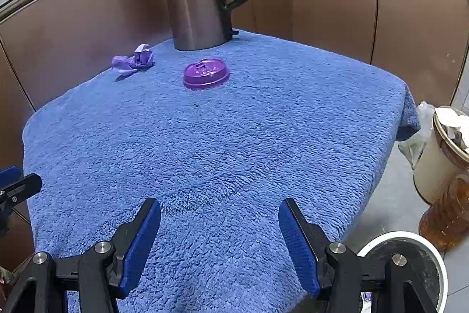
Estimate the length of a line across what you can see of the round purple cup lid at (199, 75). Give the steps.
Physical size ≈ 7.5 cm
Endpoints: (183, 79), (228, 68)
Size in pixels = √((228 − 183)² + (79 − 68)²) = 46 px
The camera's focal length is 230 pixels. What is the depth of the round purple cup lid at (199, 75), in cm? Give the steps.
Distance = focal length × physical size / size in pixels = 230 × 7.5 / 46 = 37.5 cm
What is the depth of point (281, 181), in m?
0.20
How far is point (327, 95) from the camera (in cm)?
29.6
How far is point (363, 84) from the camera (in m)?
0.30
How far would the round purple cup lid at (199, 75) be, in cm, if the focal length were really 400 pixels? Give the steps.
Distance = focal length × physical size / size in pixels = 400 × 7.5 / 46 = 65.2 cm
